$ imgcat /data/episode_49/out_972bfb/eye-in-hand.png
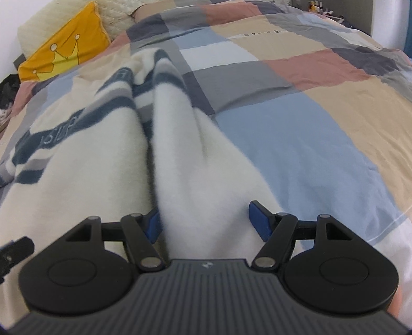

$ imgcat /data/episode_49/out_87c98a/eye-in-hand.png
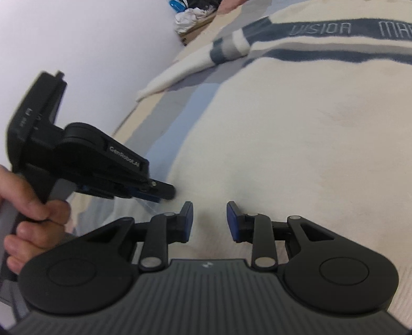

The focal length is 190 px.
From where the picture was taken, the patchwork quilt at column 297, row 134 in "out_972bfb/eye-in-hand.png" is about 225 mm away.
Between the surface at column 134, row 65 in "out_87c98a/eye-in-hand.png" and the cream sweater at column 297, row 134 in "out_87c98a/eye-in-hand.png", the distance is 1250 mm.
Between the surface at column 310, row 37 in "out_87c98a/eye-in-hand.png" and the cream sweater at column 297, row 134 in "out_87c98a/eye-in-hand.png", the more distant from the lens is the surface at column 310, row 37 in "out_87c98a/eye-in-hand.png".
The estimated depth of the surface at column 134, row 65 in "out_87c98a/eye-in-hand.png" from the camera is 1097 mm.
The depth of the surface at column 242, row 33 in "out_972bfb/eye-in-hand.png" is 545 mm.
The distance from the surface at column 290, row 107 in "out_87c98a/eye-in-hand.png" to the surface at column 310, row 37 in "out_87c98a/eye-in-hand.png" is 199 mm.
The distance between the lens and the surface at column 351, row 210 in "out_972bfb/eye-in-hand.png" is 146 mm.
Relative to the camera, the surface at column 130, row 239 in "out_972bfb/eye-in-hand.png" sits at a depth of 71 mm.
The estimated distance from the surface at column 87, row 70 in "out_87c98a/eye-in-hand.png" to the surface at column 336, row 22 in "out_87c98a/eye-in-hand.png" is 1238 mm.
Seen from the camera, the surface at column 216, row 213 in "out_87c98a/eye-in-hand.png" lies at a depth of 187 mm.
